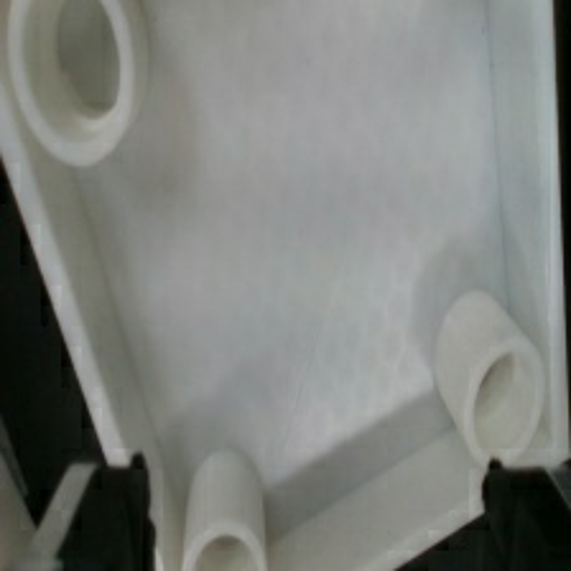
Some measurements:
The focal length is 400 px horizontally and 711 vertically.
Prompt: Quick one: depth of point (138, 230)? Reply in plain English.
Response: Somewhere near 15.1 cm.

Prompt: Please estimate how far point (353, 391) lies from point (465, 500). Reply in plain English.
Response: Roughly 5.0 cm in a straight line.

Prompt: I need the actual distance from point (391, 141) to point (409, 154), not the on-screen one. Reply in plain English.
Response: Around 0.8 cm.

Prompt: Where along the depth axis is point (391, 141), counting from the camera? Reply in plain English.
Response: It's about 15.7 cm away.

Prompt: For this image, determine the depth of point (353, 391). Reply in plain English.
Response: Roughly 17.7 cm from the viewpoint.

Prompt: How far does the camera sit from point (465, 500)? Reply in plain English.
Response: Approximately 16.3 cm.

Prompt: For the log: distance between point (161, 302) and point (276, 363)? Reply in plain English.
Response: Roughly 4.8 cm.

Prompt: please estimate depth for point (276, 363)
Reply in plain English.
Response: Depth: 17.0 cm.

